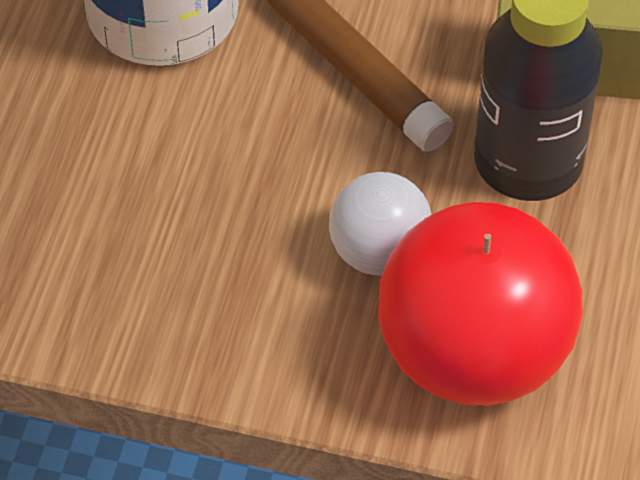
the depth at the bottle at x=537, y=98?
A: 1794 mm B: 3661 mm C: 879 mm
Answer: C
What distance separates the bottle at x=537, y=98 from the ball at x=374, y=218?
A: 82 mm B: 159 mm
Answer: A
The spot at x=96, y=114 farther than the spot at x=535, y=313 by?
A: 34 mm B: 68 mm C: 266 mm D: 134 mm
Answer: D
